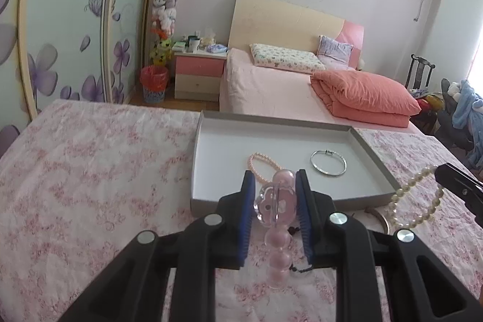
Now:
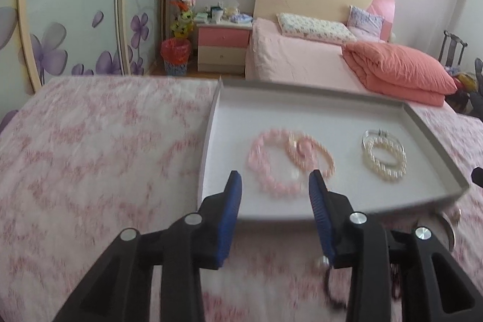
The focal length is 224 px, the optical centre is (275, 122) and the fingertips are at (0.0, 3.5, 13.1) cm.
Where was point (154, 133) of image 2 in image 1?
[153, 151]
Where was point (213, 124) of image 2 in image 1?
[198, 145]
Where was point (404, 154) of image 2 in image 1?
[345, 167]
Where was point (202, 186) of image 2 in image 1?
[192, 190]
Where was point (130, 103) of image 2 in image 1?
[131, 127]
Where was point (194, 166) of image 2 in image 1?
[184, 174]
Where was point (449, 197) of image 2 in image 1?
[378, 196]
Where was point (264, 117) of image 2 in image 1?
[238, 141]
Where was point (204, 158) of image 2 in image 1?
[193, 170]
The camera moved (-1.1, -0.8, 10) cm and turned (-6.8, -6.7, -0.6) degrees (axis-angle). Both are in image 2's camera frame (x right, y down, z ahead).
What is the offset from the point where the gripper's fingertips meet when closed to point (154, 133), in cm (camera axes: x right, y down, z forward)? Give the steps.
Same point in image 1: (153, 151)
Lens distortion: too large to triangulate
Estimated depth ≈ 24.2 cm
Right of the camera ≈ -14.7 cm
Down from the camera ≈ 1.3 cm
Offset = (right, down, depth) − fingertips = (-14.7, 1.3, 24.2) − (0.0, 3.5, 13.1) = (-14.7, -2.2, 11.1) cm
Between the fingers? no
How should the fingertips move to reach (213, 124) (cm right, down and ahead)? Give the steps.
Same point in image 1: (198, 145)
Lens distortion: too large to triangulate
Estimated depth ≈ 25.5 cm
Right of the camera = (x − centre x) × depth ÷ focal length = (213 − 275) × 25.5 ÷ 224 = -7.1 cm
Down from the camera = (y − centre y) × depth ÷ focal length = (124 − 122) × 25.5 ÷ 224 = 0.2 cm
Offset = (right, down, depth) − fingertips = (-7.1, 0.2, 25.5) − (0.0, 3.5, 13.1) = (-7.1, -3.3, 12.4) cm
Between the fingers? no
